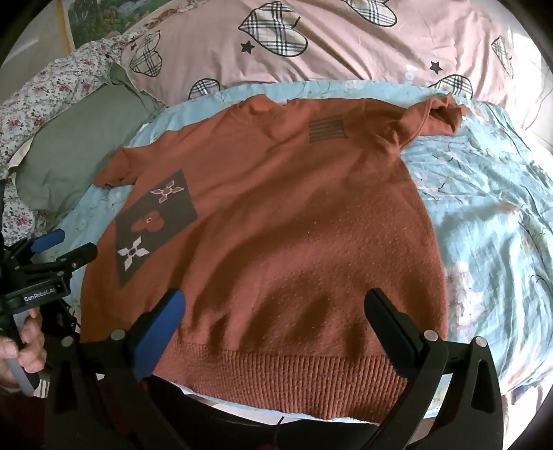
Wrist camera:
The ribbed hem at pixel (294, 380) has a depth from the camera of 11 cm.
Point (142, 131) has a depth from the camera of 53 cm.
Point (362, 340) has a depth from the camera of 11 cm.
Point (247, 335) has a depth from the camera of 13 cm.
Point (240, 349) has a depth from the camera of 13 cm.
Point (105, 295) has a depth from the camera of 15 cm.
